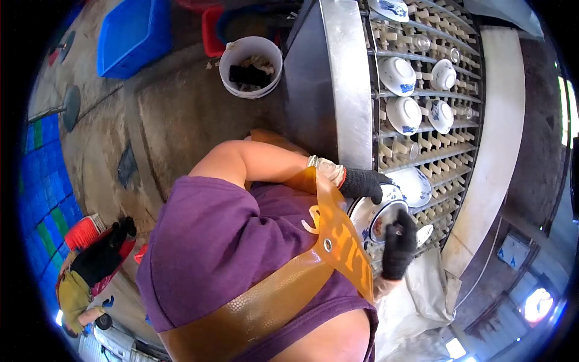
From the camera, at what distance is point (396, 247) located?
0.308m

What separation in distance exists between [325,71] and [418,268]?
0.966 m

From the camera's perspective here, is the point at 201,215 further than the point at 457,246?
No

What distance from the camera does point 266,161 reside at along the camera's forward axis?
30.9cm

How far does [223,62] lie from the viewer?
27.03 inches

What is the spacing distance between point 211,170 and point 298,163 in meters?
0.153

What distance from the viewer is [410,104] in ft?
1.229

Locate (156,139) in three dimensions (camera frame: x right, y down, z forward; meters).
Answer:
(-1.067, -0.290, 1.021)

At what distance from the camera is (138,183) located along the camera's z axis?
1.045 metres

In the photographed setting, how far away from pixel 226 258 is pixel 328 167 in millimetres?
254

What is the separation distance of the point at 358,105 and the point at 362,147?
0.298 feet

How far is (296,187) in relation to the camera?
0.343 meters

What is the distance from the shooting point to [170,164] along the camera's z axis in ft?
3.677

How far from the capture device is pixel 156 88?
0.895 metres

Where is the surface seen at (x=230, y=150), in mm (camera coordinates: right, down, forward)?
(-115, -47, 278)

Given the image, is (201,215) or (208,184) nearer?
(201,215)

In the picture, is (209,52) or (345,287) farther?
(209,52)

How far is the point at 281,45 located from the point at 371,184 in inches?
41.23

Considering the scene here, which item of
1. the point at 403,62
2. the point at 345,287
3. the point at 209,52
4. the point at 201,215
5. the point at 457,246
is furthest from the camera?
the point at 209,52

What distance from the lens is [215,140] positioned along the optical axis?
118.3cm

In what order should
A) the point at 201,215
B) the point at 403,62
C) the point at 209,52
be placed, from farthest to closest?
the point at 209,52 > the point at 403,62 > the point at 201,215

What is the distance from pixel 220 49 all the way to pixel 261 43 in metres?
0.269

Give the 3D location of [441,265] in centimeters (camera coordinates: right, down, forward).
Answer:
(78.7, 48.7, 75.0)
